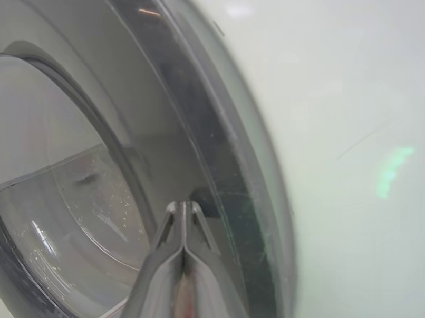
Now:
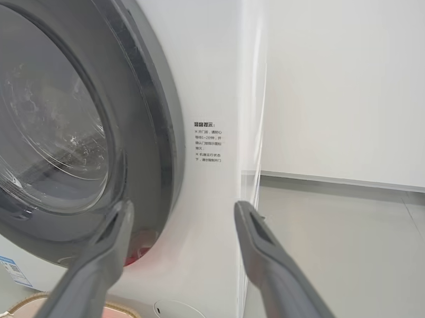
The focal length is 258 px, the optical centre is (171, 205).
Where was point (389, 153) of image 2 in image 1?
out of view
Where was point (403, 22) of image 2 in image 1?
out of view
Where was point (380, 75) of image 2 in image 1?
out of view
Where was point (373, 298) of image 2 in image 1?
out of view
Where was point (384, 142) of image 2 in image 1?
out of view
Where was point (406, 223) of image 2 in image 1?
out of view
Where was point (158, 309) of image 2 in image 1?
out of view
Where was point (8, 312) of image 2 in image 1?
out of view
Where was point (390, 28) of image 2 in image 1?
out of view
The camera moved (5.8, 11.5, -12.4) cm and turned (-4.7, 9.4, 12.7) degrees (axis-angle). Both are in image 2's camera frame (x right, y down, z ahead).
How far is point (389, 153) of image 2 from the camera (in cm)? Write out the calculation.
In image 1: out of view, so can't triangulate
Depth by eye: about 69.9 cm
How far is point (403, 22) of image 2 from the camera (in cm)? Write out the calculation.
In image 1: out of view, so can't triangulate
Depth by eye: about 54.0 cm
